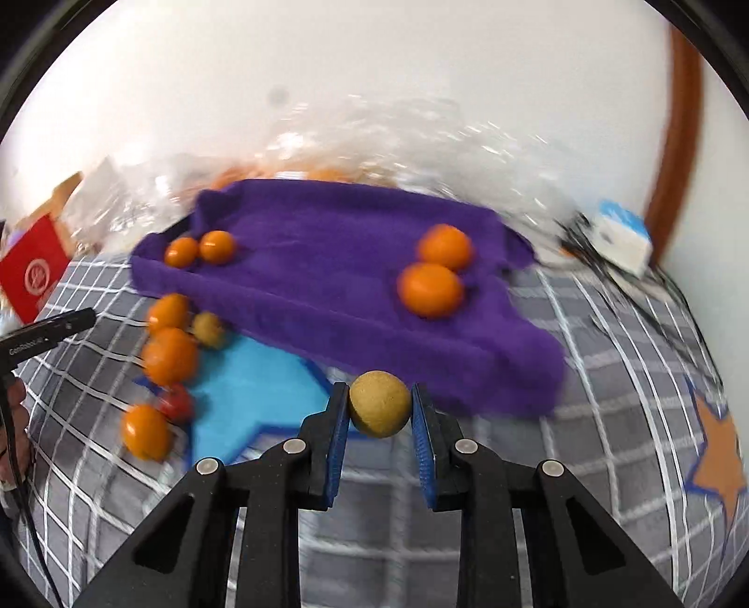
(1) Is the width of the round fruit near x=430, y=290 above 0.03 metres?
Solution: Yes
(2) What depth does the camera see the yellow fruit near x=380, y=400 at? [metres] Tell me briefly.
Solution: Depth: 0.103 metres.
(3) Quick check: width of the yellow fruit near x=380, y=400? [metres] Answer in a sentence.
Solution: I'd estimate 0.023 metres.
